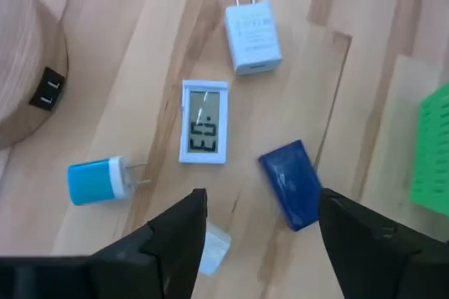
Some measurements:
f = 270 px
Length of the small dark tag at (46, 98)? close to 2.7 centimetres
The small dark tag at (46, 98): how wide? Somewhere near 1.5 centimetres.
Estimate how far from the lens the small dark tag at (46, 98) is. The small dark tag at (46, 98) sits about 18.8 centimetres away.
